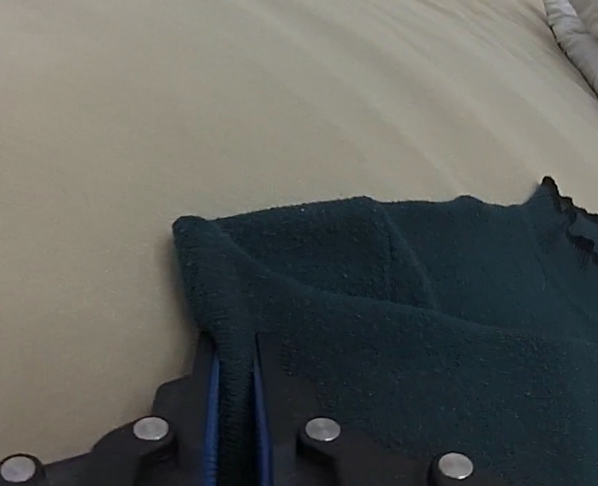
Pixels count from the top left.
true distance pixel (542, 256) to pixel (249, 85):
6.9 in
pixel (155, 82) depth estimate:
7.0 in
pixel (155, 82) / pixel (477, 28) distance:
16.6 in
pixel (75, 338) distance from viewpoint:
4.2 in
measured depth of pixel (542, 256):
8.2 in
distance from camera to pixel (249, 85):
7.8 in
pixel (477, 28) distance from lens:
17.2 in
